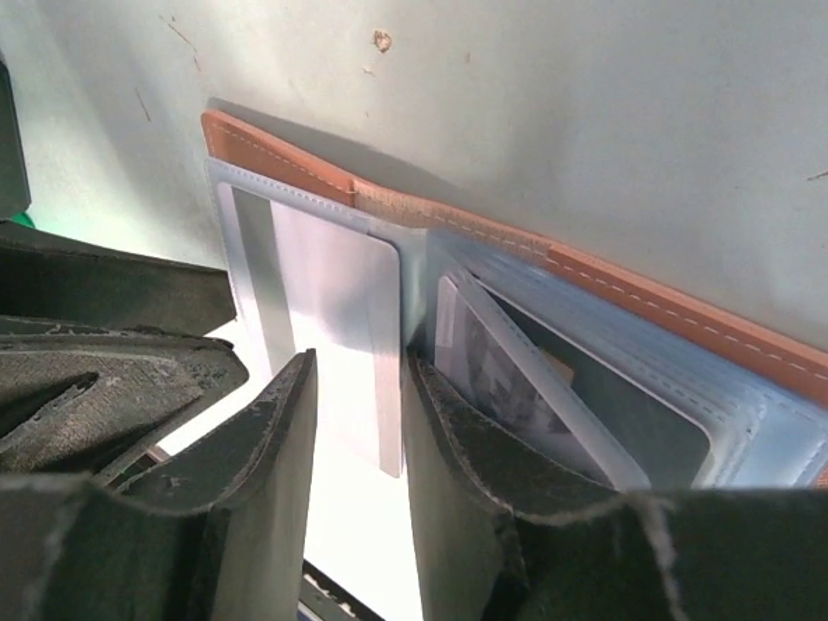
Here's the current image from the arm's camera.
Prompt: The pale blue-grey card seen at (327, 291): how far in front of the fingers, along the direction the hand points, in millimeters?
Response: Approx. 19 mm.

